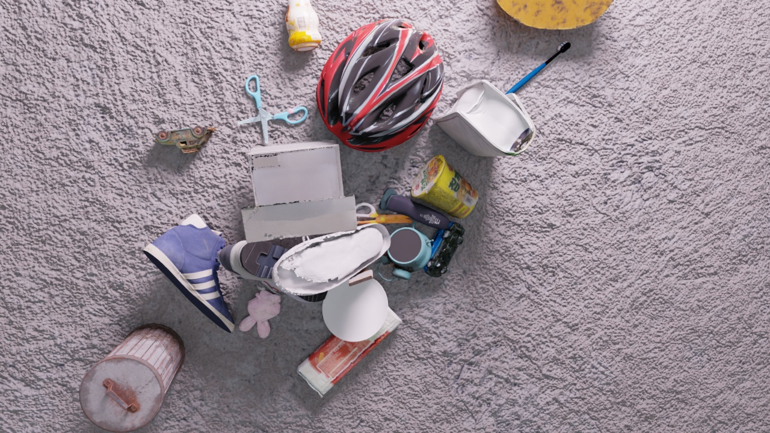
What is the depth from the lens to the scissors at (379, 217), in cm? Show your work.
Opposite edges: (356, 223), (413, 220)
Actual size across the line of sight ≈ 11.4 cm
Size in the image = √((413 − 356)² + (223 − 220)²) = 57 px
Focal length ≈ 550 px
Distance from the camera = focal length × actual size ÷ size in the image = 550 × 11.4 ÷ 57 = 110.0 cm
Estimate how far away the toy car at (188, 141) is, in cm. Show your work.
Opposite edges: (154, 138), (215, 130)
Actual size across the line of sight ≈ 11.3 cm
Size in the image = √((215 − 154)² + (138 − 130)²) = 62 px
Distance from the camera = focal length × actual size ÷ size in the image = 550 × 11.3 ÷ 62 = 100.2 cm
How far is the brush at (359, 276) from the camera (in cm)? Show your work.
Opposite edges: (348, 281), (373, 272)
Actual size across the line of sight ≈ 5.0 cm
Size in the image = √((373 − 348)² + (281 − 272)²) = 27 px
Distance from the camera = focal length × actual size ÷ size in the image = 550 × 5.0 ÷ 27 = 101.9 cm
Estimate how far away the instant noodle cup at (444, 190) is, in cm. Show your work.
Opposite edges: (419, 172), (473, 208)
Actual size across the line of sight ≈ 12.8 cm
Size in the image = √((473 − 419)² + (208 − 172)²) = 65 px
Distance from the camera = focal length × actual size ÷ size in the image = 550 × 12.8 ÷ 65 = 108.3 cm
